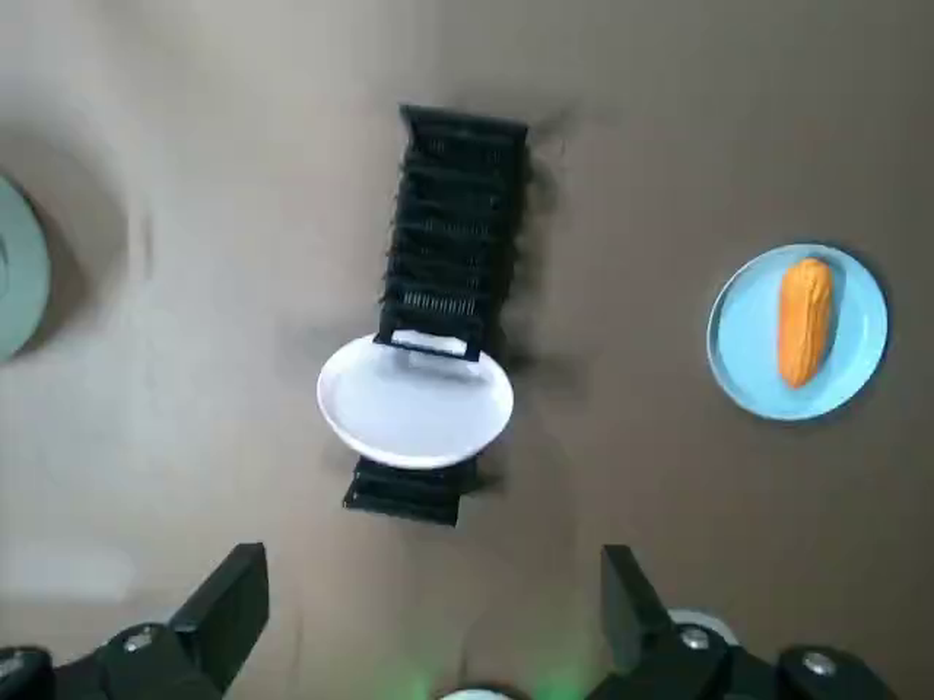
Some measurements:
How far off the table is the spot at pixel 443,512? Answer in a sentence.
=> It's 72 millimetres up.
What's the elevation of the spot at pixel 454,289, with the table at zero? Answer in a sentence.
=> Its height is 43 millimetres.
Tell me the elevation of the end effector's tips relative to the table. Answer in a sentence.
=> I'd estimate 467 millimetres.
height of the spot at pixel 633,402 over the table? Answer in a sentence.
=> Its height is 0 millimetres.
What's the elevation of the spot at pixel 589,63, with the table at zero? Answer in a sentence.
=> It's 0 millimetres up.
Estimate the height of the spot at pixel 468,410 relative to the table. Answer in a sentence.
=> It's 86 millimetres up.
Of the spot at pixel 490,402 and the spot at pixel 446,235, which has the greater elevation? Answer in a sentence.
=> It's the spot at pixel 490,402.
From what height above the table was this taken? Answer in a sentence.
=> It's 611 millimetres up.
